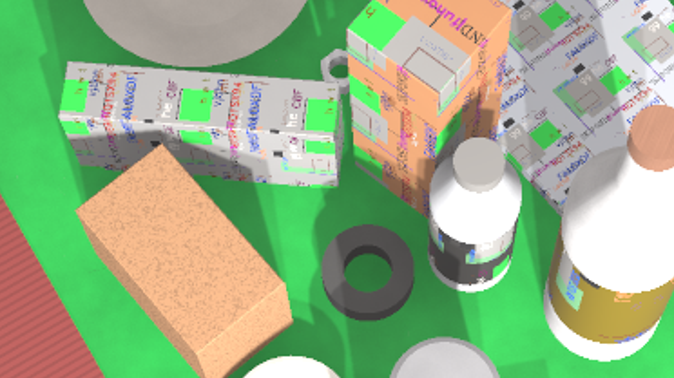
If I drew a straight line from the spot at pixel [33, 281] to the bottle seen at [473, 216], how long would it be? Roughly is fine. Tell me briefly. Straight line: 121 cm.
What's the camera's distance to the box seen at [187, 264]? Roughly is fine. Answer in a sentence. Its depth is about 113 cm.
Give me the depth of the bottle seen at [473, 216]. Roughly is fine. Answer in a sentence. It's roughly 109 cm from the lens.
